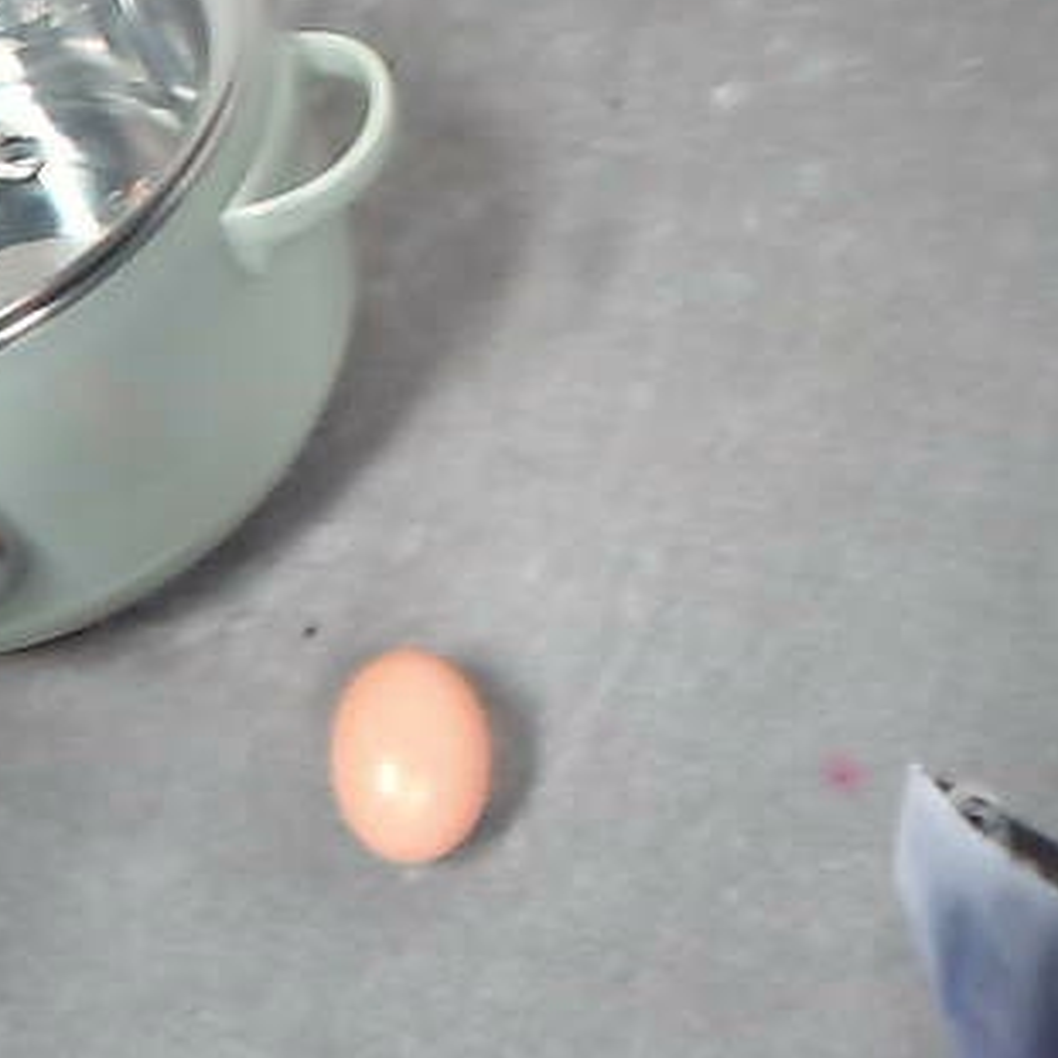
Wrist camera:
Judged by actual dimensions rather than image size, the smaller of the pot near (73,469) and the egg near (418,755) is the egg.
In the frame, the egg near (418,755) relative to the pot near (73,469) is on the right.
In this shot, the vertical image direction of the egg near (418,755) with respect to the pot near (73,469) is down.
